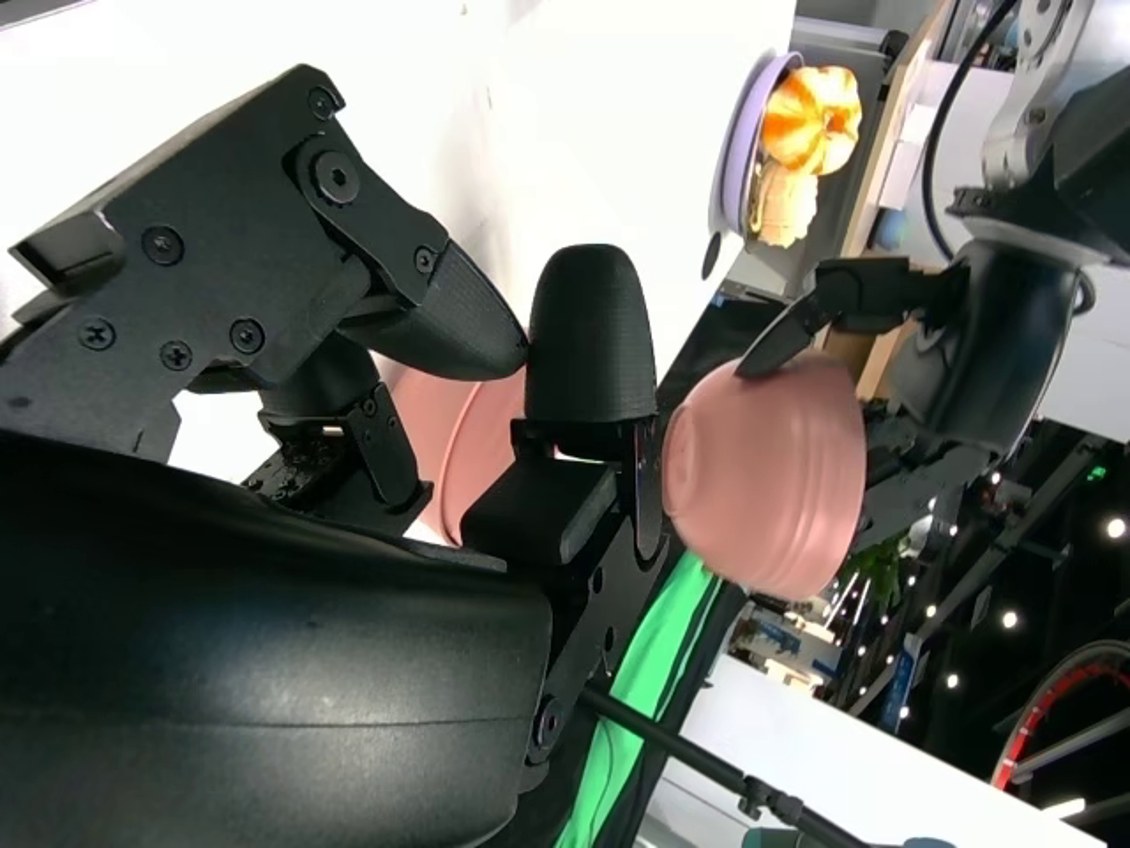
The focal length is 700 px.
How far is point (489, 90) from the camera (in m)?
0.326
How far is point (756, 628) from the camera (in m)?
5.173
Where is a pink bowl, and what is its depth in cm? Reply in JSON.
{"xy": [763, 454], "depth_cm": 29.2}
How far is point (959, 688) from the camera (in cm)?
492.0
